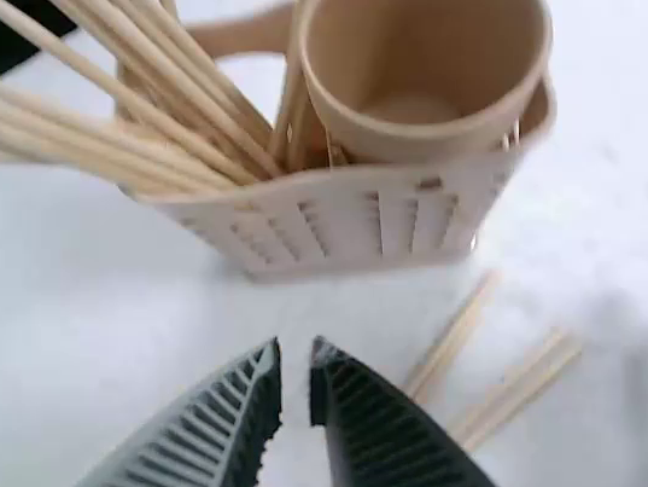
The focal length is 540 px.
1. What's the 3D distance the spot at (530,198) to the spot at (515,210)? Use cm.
The distance is about 1.1 centimeters.
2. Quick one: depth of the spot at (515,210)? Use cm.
Roughly 32.0 centimeters from the viewpoint.
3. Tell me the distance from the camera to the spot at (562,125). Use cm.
Looks like 33.1 centimeters.
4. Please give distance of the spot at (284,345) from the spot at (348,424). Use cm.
~22.0 centimeters
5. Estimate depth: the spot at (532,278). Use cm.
Its depth is about 30.9 centimeters.
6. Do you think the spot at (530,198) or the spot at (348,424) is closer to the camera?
The spot at (348,424), it seems.
